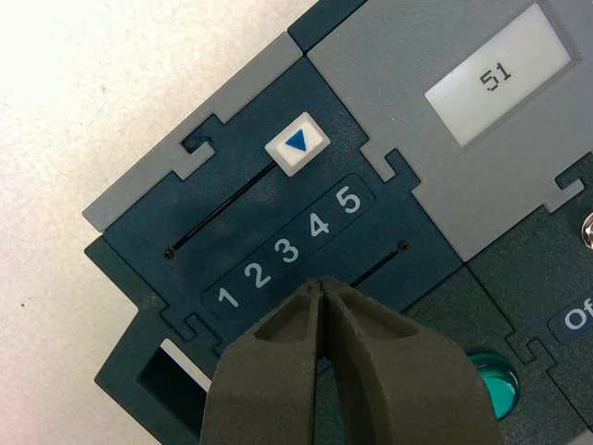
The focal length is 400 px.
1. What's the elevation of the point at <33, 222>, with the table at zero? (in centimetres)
roughly 0.0 centimetres
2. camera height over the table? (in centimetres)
roughly 23.4 centimetres
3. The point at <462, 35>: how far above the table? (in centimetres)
roughly 8.6 centimetres
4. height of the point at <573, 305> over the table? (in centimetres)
roughly 8.8 centimetres
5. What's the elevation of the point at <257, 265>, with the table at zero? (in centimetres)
roughly 8.8 centimetres
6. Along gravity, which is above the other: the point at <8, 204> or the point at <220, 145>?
the point at <220, 145>
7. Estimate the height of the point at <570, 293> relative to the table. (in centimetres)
roughly 8.8 centimetres
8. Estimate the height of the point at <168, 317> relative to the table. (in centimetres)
roughly 8.8 centimetres
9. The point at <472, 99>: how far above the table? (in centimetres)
roughly 8.6 centimetres
